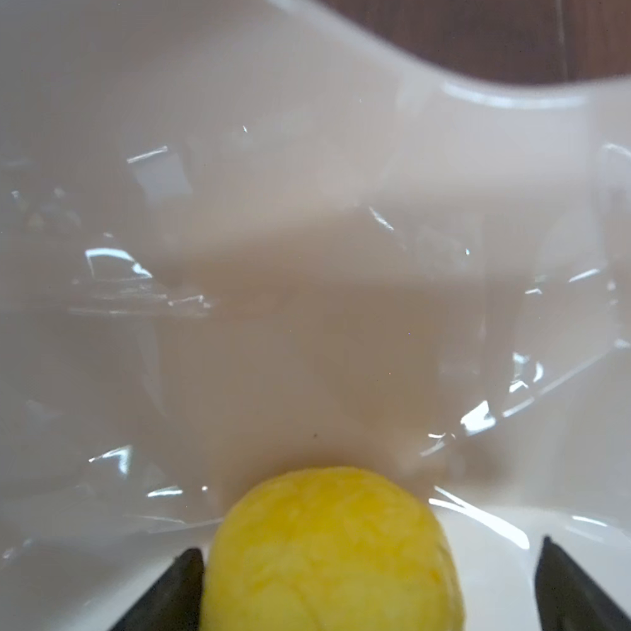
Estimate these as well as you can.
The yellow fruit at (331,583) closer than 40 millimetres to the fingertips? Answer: yes
